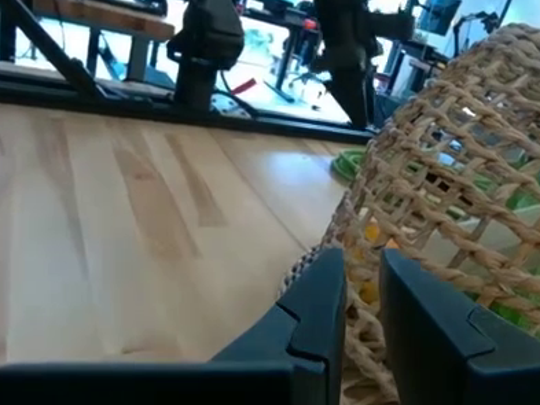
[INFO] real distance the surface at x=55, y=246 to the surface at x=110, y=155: 180 millimetres
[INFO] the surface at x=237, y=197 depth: 500 millimetres
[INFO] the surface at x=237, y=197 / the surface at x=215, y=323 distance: 203 millimetres
